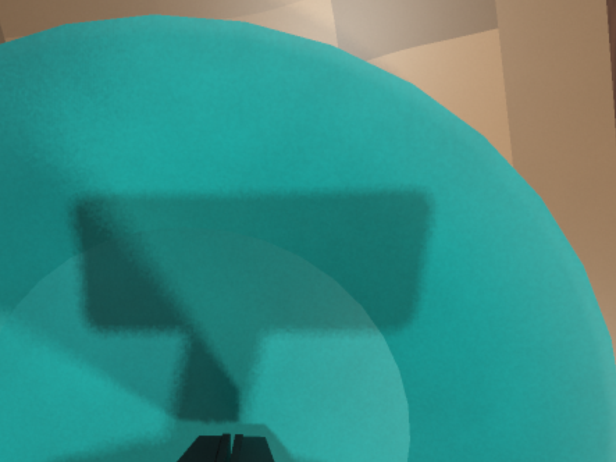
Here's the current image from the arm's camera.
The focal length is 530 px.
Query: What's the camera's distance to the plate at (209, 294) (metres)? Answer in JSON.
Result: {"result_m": 0.104}
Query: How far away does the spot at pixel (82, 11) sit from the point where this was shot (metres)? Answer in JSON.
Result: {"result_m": 0.099}
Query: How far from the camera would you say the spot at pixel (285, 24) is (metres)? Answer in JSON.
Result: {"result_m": 0.101}
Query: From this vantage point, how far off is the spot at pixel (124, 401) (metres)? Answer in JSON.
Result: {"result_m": 0.107}
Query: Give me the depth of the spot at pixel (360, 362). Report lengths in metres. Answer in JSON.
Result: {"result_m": 0.107}
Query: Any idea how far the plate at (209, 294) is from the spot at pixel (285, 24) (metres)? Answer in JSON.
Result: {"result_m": 0.053}
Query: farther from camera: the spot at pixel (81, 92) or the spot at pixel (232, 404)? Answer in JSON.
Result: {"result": "spot at pixel (232, 404)"}
